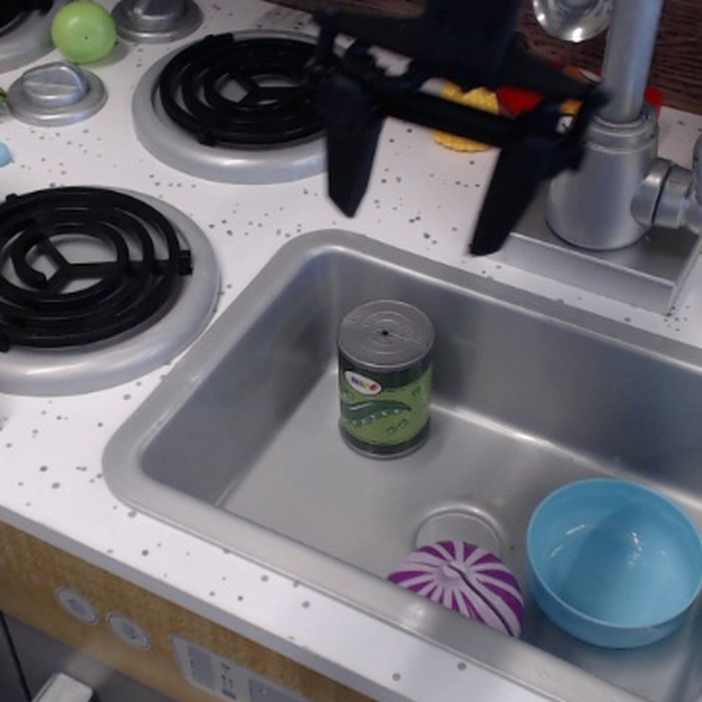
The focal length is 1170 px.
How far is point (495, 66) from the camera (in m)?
0.377
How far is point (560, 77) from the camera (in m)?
0.387
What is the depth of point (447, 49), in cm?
37.7
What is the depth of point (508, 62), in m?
0.389
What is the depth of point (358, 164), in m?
0.409
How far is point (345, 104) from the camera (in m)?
0.395
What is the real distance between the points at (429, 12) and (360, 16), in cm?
3.3
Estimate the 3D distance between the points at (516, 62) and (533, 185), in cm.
4.1
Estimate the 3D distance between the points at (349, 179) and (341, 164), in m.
0.006
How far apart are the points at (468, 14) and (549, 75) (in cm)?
3.7
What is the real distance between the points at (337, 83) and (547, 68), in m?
0.070
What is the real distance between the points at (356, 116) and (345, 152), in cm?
1.5
